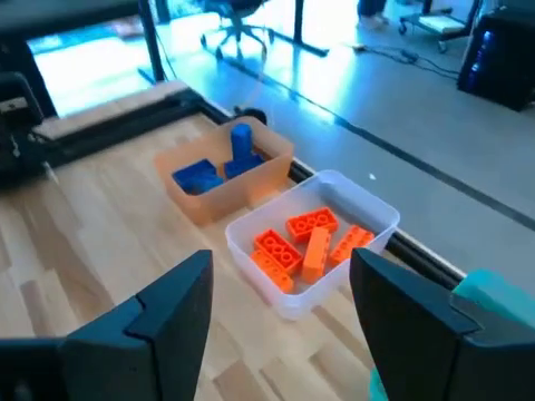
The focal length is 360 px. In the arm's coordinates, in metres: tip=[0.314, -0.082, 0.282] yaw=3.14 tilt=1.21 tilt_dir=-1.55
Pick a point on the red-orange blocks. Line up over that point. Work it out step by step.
Red-orange blocks: at (317, 255)
Spot straight below the gripper: below the image
Gap right in the image ≈ 0.054 m
Gap up in the image ≈ 0.213 m
Image right, in the arm's axes = (cos(yaw), sin(yaw)) = (cos(3.14), sin(3.14)) = (-1.000, 0.002)
Image up, in the arm's axes = (-sin(yaw), cos(yaw)) = (-0.002, -1.000)
Move = gap right × image right + gap up × image up = 0.054 × (-1.000, 0.002) + 0.213 × (-0.002, -1.000) = (-0.054, -0.213) m
Goal = tip + move = (0.314, -0.082) + (-0.054, -0.213) = (0.260, -0.295) m
Length of the move = √((-0.054)² + (-0.213)²) = 0.220 m
Lined up before moving (within 0.02 m)? 0.220 ≥ 0.02, so no
